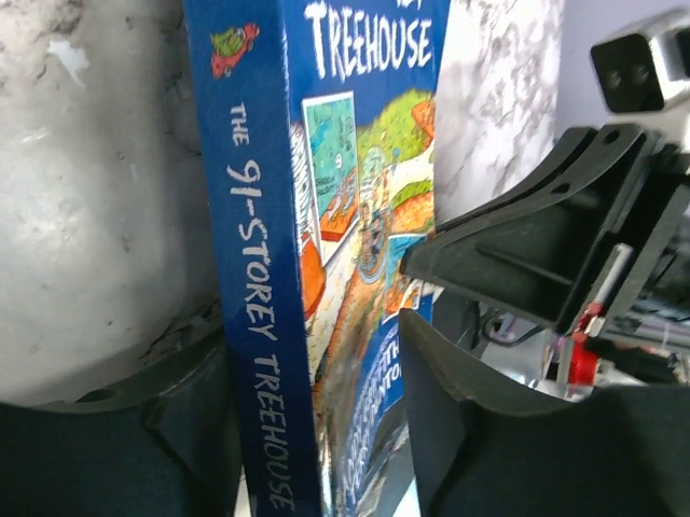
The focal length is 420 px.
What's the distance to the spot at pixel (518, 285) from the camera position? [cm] Roughly 20.7 cm.
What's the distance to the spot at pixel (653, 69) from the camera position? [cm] Looks like 20.0 cm.
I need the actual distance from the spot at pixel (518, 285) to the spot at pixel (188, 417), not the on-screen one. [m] Straight line: 0.180 m.
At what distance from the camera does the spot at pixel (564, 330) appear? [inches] It's 7.8 in away.
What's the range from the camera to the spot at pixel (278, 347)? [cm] 11.1 cm from the camera.
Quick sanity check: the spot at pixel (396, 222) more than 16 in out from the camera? no
